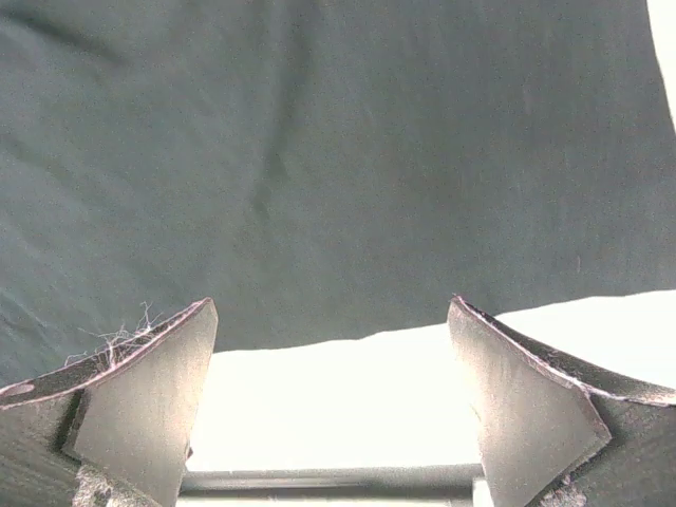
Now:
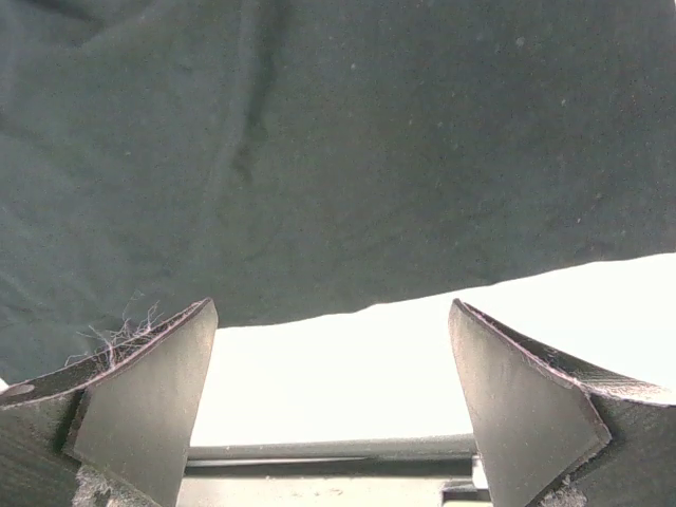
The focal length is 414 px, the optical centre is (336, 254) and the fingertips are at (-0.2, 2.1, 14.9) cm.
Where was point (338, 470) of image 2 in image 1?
[341, 493]
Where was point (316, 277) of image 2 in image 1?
[324, 305]
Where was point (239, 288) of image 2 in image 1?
[249, 315]
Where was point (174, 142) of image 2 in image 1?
[192, 177]
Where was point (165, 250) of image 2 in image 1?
[177, 278]
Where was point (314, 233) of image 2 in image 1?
[325, 265]
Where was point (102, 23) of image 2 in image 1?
[125, 61]
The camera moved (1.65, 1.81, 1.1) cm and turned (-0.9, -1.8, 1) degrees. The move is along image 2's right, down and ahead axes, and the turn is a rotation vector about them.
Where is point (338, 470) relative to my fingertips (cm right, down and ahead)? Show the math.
In image 1: (341, 493)
Lens distortion: small
Without the rotation = (341, 493) rotated by (0.9, 1.8, -1) degrees = (358, 484)
Parallax in x = 358 − 338 = 20 px
Pixels from centre = 358 − 336 = 22 px
Depth = (focal length × move right − pixels from centre × move ahead) ÷ parallax = (414 × 1.65 − 22 × 1.1) ÷ 20 = (683.1 − 24.2) ÷ 20 = 658.9 ÷ 20 = 32.9 cm
Right of the camera ≈ 0.2 cm
Down from the camera ≈ 17.3 cm
From the fingertips = (right, down, depth) − fingertips = (0.2, 17.3, 32.9) − (-0.2, 2.1, 14.9) = (0.4, 15.2, 18.0) cm
Would closing now pinch that exact spot? no
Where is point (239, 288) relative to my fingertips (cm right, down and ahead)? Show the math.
In image 1: (249, 315)
Lens distortion: small
Without the rotation = (249, 315) rotated by (0.9, 1.8, -1) degrees = (264, 309)
Parallax in x = 264 − 239 = 25 px
Pixels from centre = 264 − 336 = -72 px
Depth = (focal length × move right − pixels from centre × move ahead) ÷ parallax = (414 × 1.65 − (-72) × 1.1) ÷ 25 = (683.1 − (-79.2)) ÷ 25 = 762.3 ÷ 25 = 30.5 cm
Right of the camera = (x − centre x) × depth ÷ focal length = (239 − 336) × 30.5 ÷ 414 = -7.1 cm
Down from the camera = (y − centre y) × depth ÷ focal length = (288 − 254) × 30.5 ÷ 414 = 2.5 cm
From the fingertips = (right, down, depth) − fingertips = (-7.1, 2.5, 30.5) − (-0.2, 2.1, 14.9) = (-6.9, 0.4, 15.6) cm
Would closing now pinch that exact spot? no
